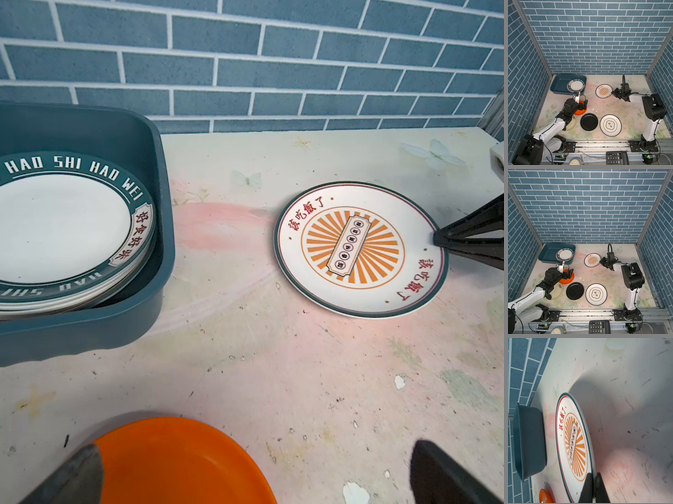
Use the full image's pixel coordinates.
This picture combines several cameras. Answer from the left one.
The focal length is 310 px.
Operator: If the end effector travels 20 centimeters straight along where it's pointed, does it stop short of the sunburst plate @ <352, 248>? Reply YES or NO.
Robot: YES
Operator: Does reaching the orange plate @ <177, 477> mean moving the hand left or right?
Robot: Left, that's it.
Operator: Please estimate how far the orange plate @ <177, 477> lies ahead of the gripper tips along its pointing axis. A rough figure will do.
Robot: About 0.06 meters, forward only.
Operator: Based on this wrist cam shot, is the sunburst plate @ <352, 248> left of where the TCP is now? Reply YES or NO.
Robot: NO
